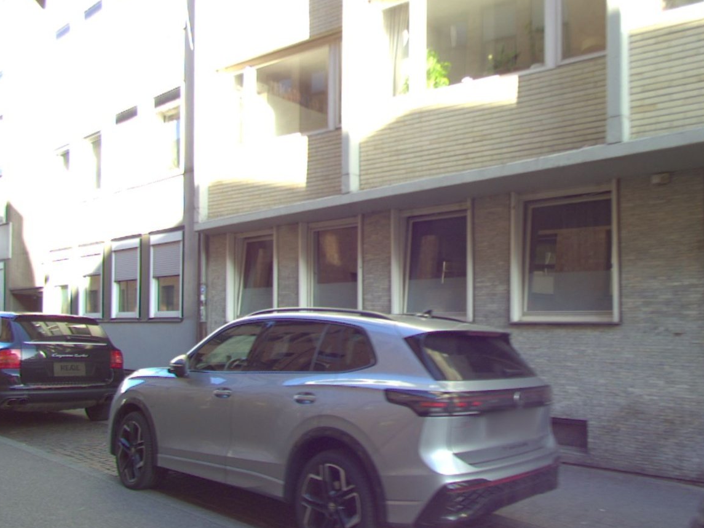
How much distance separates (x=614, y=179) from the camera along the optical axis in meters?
6.53

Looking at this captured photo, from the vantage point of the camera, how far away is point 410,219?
8804mm

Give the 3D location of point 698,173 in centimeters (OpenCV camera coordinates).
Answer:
(343, -87, 589)

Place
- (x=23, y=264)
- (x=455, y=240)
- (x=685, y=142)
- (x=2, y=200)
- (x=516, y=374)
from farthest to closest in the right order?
(x=2, y=200)
(x=23, y=264)
(x=455, y=240)
(x=685, y=142)
(x=516, y=374)

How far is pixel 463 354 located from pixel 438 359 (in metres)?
0.23

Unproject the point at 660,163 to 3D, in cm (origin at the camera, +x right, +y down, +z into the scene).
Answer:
(309, -98, 600)

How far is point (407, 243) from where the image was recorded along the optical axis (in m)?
8.61

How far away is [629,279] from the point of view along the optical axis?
20.6ft

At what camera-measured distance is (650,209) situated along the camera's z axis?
617 centimetres

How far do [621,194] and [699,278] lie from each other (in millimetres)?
1165

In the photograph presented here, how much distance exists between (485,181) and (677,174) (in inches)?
76.8

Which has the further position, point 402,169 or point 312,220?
point 312,220

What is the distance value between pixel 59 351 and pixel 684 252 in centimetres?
816

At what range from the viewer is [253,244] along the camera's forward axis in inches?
434

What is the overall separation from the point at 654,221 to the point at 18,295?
55.8 feet

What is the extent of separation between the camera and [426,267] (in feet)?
28.0

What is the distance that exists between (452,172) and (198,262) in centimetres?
565

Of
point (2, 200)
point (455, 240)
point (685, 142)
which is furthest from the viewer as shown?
point (2, 200)

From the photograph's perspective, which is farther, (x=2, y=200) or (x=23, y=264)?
(x=2, y=200)

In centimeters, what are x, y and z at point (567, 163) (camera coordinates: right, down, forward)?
(215, -97, 603)

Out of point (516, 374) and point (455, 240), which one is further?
point (455, 240)

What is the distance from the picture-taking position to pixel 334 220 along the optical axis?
30.3ft

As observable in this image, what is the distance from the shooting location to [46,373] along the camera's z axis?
348 inches
